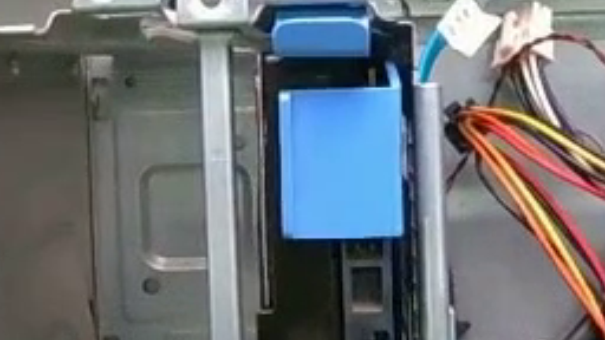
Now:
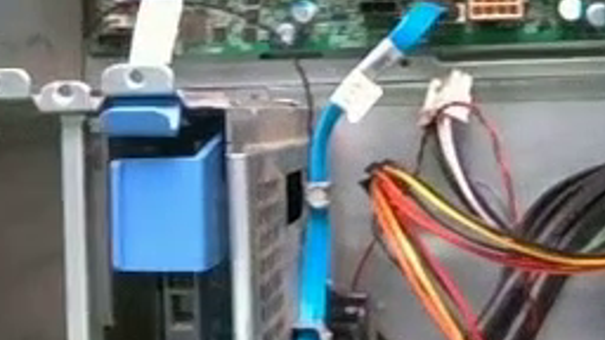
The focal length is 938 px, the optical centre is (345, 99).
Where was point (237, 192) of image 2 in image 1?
[431, 131]
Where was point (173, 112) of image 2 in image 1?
[365, 24]
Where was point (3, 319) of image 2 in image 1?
[29, 306]
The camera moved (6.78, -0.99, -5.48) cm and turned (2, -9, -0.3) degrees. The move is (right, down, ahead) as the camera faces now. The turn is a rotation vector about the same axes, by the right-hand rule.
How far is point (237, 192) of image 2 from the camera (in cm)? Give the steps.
Same point in image 1: (431, 131)
Lens distortion: small
With the camera's turn undone = (431, 131) rotated by (-2, 9, 0.3) degrees = (583, 166)
Parallax in x = 583 - 237 = 346 px
Pixels from centre = 583 - 345 = 238 px
Depth = (focal length · move right - pixels from centre · move ahead) / parallax = (938 · 6.78 - 238 · (-5.48)) / 346 = (6359.64 - (-1304.24)) / 346 = 7663.88 / 346 = 22.1 cm
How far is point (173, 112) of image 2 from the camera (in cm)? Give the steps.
Same point in image 1: (365, 24)
Lens distortion: small
With the camera's turn undone = (365, 24) rotated by (-2, 9, 0.3) degrees = (514, 57)
Parallax in x = 514 - 173 = 341 px
Pixels from centre = 514 - 345 = 169 px
Depth = (focal length · move right - pixels from centre · move ahead) / parallax = (938 · 6.78 - 169 · (-5.48)) / 341 = (6359.64 - (-926.12)) / 341 = 7285.76 / 341 = 21.4 cm
